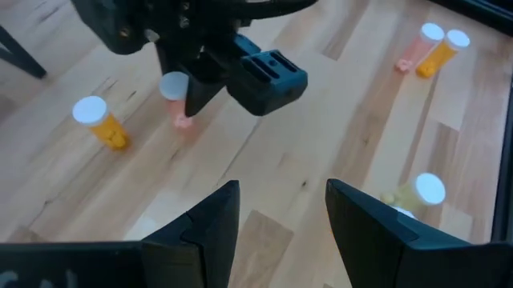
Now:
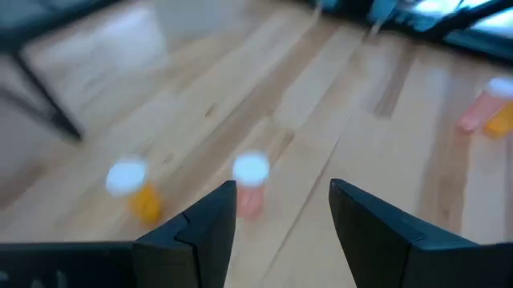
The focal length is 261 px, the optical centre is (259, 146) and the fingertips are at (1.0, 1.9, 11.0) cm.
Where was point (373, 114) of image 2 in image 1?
[321, 56]
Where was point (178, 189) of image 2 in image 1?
[141, 122]
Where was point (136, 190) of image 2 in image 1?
[100, 123]
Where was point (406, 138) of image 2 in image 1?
[347, 78]
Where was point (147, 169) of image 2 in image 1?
[111, 104]
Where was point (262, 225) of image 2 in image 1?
[209, 145]
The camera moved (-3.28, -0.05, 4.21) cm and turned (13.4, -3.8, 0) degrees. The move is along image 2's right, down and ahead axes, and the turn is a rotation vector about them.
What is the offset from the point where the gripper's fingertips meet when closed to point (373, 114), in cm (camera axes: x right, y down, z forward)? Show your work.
Match in image 1: (321, 56)
Lens distortion: small
With the camera's turn undone = (321, 56) rotated by (-13.4, 3.8, 0) degrees = (336, 119)
Shift in x = 336 − 373 = -37 px
Pixels from centre = 336 − 259 = 77 px
Depth = (focal length × move right − pixels from centre × move ahead) / shift = (261 × (-3.28) − 77 × 4.21) / (-37) = (-856.08 − 324.17) / (-37) = -1180.25 / (-37) = 31.9 cm
Right of the camera = (x − centre x) × depth / focal length = (373 − 259) × 31.9 / 261 = 13.9 cm
Down from the camera = (y − centre y) × depth / focal length = (114 − 146) × 31.9 / 261 = -3.9 cm
Offset = (right, down, depth) − fingertips = (13.9, -3.9, 31.9) − (1.0, 1.9, 11.0) = (12.9, -5.8, 20.9) cm
If I closed now, would that point be between the fingertips? no
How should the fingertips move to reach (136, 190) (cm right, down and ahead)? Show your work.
Match in image 1: (100, 123)
Lens distortion: small, but there's too little parallax to triangulate reliably
Depth ≈ 18.0 cm
Right of the camera = (x − centre x) × depth / focal length = (136 − 259) × 18.0 / 261 = -8.5 cm
Down from the camera = (y − centre y) × depth / focal length = (190 − 146) × 18.0 / 261 = 3.0 cm
Offset = (right, down, depth) − fingertips = (-8.5, 3.0, 18.0) − (1.0, 1.9, 11.0) = (-9.5, 1.1, 7.0) cm
If I closed now, would that point be between the fingertips? no
